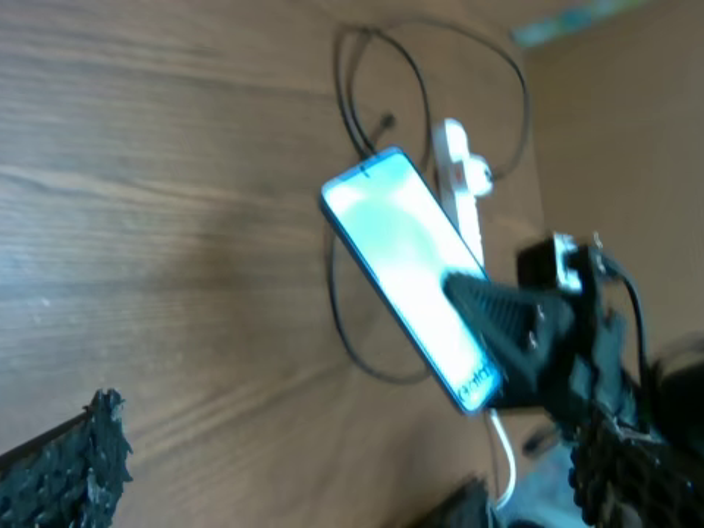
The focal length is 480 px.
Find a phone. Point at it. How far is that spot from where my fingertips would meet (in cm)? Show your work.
Where the fingertips would meet: at (353, 433), depth ≈ 9.5 cm
Phone: at (393, 228), depth ≈ 29.0 cm
Forward = object depth - fingertip depth = 29.0 - 9.5 = 19.5 cm
Right of the fingertips ≈ 2.3 cm
Down from the fingertips ≈ -5.6 cm
Total distance = √(forward² + right² + down²) = √(19.5² + 2.3² + (-5.6)²) = 20.4 cm
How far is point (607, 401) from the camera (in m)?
0.273
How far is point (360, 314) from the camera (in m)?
0.516
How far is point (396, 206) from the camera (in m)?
0.295
